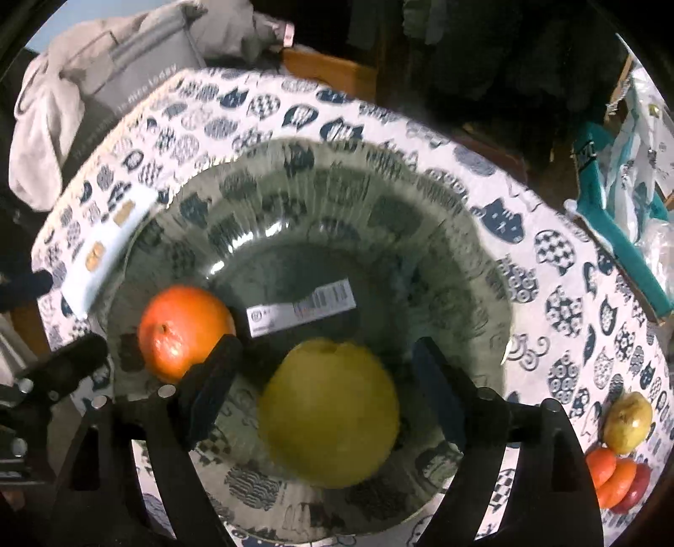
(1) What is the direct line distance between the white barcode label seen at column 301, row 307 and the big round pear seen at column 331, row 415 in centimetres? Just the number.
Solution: 8.7
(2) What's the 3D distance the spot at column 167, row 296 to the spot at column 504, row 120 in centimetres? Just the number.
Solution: 64.9
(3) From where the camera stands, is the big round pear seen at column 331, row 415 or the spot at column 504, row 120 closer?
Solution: big round pear seen at column 331, row 415
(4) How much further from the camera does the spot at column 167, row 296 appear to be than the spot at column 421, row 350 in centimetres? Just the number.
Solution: 3.3
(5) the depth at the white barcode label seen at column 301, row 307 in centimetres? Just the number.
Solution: 17.2
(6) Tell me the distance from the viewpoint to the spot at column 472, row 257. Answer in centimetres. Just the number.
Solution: 12.6
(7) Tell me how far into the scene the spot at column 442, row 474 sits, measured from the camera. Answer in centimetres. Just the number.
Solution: 10.9
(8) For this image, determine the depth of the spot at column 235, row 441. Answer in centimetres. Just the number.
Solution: 14.4
